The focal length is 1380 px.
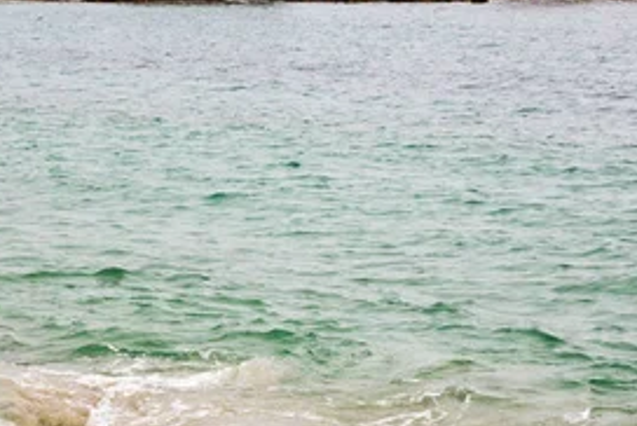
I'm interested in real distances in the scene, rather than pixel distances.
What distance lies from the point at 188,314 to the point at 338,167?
13.9 m

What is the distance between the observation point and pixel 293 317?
17632mm

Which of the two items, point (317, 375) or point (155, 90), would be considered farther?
point (155, 90)

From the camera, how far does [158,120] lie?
132 feet

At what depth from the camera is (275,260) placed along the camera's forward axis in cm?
2138

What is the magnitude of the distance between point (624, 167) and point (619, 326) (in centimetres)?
1407

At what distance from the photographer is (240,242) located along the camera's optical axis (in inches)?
899

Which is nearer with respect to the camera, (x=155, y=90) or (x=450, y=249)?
(x=450, y=249)

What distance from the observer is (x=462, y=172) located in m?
30.3

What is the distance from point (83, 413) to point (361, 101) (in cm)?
3328

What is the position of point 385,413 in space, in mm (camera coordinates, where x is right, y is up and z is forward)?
(677, -2032, 13929)

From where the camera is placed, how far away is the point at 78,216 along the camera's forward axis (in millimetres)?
25028

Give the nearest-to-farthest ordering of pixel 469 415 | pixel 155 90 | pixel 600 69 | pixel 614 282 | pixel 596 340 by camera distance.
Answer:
pixel 469 415 < pixel 596 340 < pixel 614 282 < pixel 155 90 < pixel 600 69

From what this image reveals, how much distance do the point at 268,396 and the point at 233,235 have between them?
30.2 ft

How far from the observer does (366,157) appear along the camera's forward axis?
107 feet

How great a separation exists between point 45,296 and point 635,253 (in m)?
9.14

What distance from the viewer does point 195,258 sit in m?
21.5

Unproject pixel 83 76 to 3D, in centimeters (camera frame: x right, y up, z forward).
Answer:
(-933, 543, 5451)

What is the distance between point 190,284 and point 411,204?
25.6 ft

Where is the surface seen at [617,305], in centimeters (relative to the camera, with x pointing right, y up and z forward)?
(399, -124, 1851)

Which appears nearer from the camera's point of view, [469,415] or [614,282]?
[469,415]

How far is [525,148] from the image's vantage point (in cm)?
3424

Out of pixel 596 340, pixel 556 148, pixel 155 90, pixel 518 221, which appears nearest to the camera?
pixel 596 340
